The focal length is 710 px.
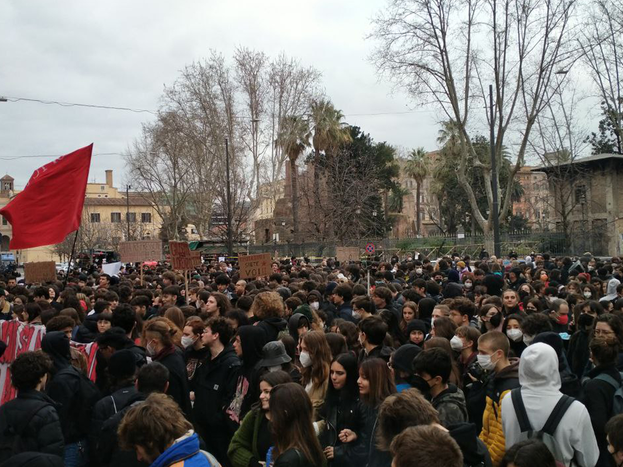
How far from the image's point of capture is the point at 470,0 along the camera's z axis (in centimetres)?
3005

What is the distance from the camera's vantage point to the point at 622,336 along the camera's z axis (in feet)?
18.5

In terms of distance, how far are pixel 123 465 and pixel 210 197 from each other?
42.0 metres

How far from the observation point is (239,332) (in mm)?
5662

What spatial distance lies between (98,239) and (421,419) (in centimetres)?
7547

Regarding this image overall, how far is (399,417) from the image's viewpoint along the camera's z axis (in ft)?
11.2

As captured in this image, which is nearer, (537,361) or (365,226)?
(537,361)

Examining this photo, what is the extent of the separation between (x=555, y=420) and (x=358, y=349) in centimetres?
236

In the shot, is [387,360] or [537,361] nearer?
[537,361]

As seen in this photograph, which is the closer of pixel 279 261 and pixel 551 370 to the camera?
pixel 551 370

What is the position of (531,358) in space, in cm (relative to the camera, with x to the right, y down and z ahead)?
(124, 70, 395)

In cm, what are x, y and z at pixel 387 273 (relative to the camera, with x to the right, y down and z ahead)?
(138, 73, 1289)

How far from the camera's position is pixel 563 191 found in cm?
4504

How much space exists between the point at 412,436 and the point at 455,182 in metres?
56.8

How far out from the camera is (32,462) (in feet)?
10.0

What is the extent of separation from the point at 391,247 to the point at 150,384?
37.5 metres

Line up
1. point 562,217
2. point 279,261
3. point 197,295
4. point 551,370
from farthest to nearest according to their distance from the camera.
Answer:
point 562,217
point 279,261
point 197,295
point 551,370

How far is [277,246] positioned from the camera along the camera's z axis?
39847 mm

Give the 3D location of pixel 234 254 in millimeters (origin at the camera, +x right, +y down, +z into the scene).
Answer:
(-4210, 1129, 38602)

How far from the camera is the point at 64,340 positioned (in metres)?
5.35

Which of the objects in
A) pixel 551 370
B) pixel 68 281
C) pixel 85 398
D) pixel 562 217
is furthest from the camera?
pixel 562 217

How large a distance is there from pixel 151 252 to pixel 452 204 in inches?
1834

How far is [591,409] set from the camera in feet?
15.3
